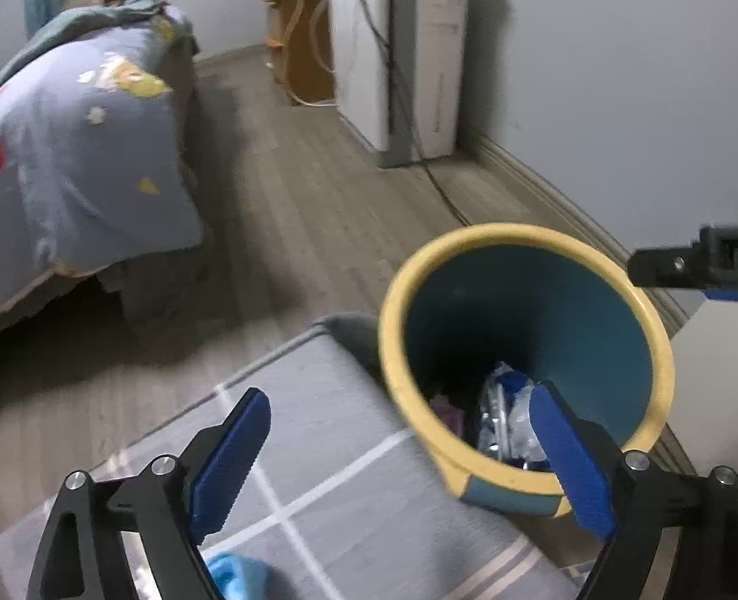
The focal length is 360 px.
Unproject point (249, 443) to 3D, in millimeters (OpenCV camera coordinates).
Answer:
(-36, 42, 95)

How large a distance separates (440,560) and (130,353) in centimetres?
64.5

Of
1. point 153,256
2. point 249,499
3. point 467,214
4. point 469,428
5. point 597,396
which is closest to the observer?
point 249,499

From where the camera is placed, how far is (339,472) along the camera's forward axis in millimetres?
231

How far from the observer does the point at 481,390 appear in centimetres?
41.7

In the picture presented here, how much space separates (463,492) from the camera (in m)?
0.195

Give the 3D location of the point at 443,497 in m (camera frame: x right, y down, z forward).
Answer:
(0.048, 0.135, 0.212)

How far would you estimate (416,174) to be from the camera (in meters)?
0.880

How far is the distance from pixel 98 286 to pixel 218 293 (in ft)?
1.233

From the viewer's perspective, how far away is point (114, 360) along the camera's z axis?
0.565 metres

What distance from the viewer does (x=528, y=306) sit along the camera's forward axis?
38.7cm

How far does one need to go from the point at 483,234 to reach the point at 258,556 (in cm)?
33.8

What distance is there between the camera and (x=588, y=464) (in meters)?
0.066

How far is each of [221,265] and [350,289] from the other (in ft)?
0.947

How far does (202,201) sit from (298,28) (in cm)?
76.9

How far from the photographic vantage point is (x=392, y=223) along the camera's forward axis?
0.759m

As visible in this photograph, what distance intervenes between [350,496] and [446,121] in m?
0.911

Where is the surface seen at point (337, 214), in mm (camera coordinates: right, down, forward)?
(-73, -191, 786)

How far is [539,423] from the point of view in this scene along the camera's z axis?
10.0 centimetres

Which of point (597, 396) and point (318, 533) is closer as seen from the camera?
point (318, 533)

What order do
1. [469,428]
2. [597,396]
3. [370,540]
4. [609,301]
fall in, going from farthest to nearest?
[469,428] → [597,396] → [609,301] → [370,540]

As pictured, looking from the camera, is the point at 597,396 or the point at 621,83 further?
the point at 621,83

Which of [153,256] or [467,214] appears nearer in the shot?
[153,256]
